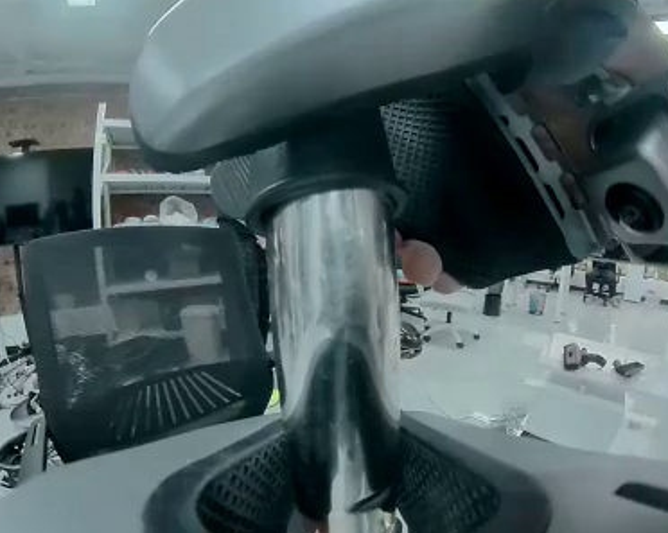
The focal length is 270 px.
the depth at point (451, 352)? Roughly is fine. 2.3 m
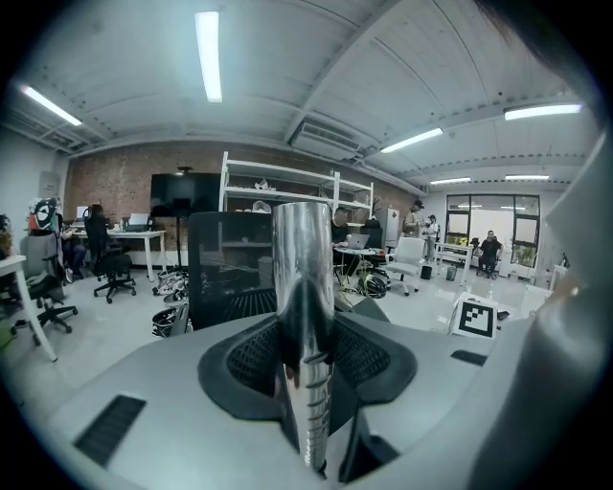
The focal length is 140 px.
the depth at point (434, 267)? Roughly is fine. 3.1 m
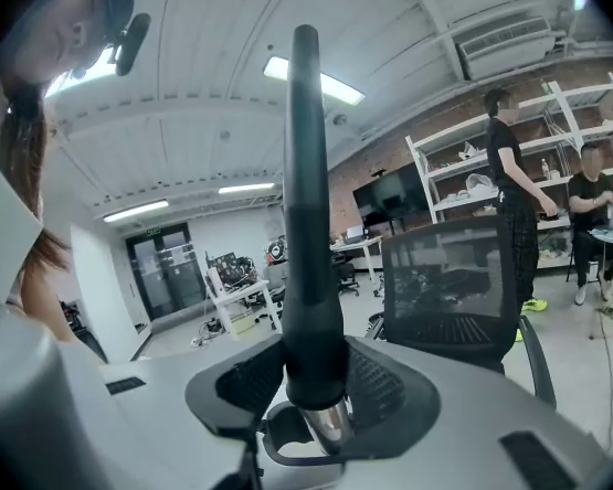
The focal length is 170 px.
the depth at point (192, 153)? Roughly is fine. 2.4 m
